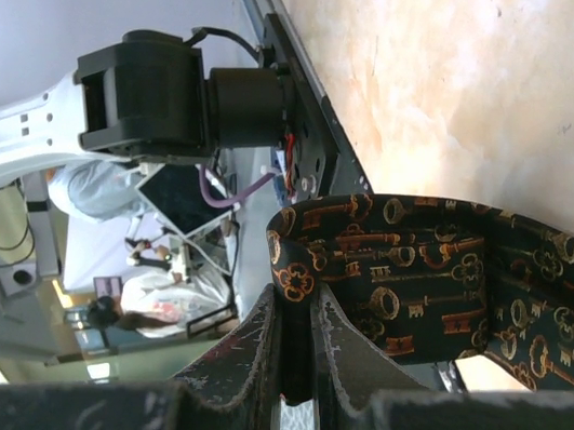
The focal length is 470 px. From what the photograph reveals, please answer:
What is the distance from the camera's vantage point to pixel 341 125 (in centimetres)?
29.9

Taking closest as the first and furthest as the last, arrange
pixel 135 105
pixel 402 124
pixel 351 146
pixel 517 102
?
pixel 517 102, pixel 402 124, pixel 351 146, pixel 135 105

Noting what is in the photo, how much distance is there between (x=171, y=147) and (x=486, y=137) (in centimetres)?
23.1

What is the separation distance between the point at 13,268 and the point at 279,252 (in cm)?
73.8

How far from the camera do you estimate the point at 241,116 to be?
350 mm

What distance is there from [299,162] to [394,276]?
218 millimetres

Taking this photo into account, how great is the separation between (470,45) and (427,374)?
5.64 inches

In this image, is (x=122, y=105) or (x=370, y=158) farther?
(x=122, y=105)

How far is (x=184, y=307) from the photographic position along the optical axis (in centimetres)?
289.6

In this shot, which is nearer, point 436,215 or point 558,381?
point 558,381

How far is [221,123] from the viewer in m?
0.350

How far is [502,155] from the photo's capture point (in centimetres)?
15.5

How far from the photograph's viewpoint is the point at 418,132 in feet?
0.678

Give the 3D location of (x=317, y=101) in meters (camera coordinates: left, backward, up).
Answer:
(-0.022, -0.336, 0.081)

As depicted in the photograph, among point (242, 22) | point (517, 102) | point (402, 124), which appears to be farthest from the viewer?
point (242, 22)

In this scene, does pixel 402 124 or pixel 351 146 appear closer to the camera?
pixel 402 124

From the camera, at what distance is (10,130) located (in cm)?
38.2

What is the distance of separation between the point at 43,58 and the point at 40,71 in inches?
0.70

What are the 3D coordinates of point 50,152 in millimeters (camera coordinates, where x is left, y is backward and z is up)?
(179, -365, 47)

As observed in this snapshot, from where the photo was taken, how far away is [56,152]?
0.362 meters

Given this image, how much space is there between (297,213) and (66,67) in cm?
59.9

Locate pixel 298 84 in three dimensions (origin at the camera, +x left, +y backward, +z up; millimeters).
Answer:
(-9, -349, 96)

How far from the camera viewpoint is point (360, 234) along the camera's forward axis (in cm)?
15.3
